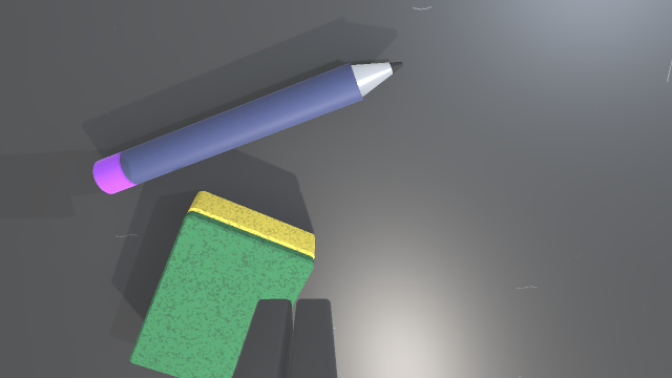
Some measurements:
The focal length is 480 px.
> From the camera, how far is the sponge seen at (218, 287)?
Around 22.4 centimetres.
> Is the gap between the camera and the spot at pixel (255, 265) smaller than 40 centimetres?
Yep.
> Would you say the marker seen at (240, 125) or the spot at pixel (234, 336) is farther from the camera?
The spot at pixel (234, 336).
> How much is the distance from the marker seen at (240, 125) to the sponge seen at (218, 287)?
Around 7.7 centimetres.
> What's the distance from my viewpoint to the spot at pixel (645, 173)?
Around 23.2 centimetres.
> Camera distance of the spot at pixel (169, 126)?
Around 21.7 centimetres.
